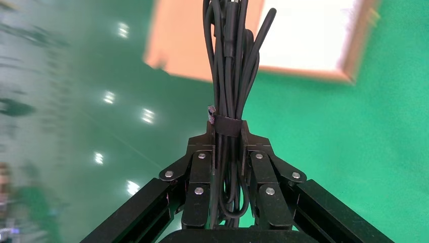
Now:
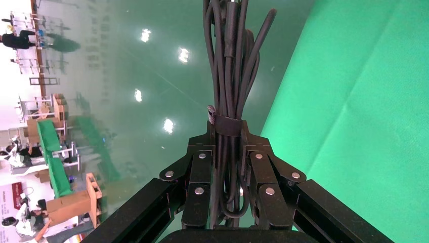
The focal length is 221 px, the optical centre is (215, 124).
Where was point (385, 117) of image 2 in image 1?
hidden
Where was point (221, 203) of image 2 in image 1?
moved
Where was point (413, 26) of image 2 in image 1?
[283, 99]
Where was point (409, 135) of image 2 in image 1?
hidden
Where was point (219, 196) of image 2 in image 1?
moved
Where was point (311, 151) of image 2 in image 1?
hidden
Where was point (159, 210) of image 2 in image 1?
on the gripper
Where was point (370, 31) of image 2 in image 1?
[257, 102]
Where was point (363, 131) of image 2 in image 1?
hidden
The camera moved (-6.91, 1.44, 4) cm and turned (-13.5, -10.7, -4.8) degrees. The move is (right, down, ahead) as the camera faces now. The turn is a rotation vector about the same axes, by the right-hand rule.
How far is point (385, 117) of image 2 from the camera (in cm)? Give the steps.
In image 1: hidden, so can't triangulate
Estimated depth ≈ 31.0 cm
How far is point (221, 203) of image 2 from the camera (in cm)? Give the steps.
In image 1: it moved, so can't triangulate
Estimated depth ≈ 15.3 cm
